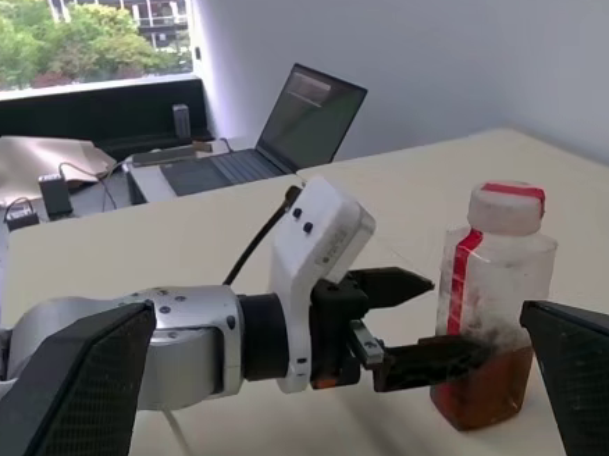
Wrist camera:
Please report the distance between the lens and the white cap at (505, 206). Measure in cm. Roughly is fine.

Roughly 28 centimeters.

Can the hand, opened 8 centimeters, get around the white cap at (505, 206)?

Yes.

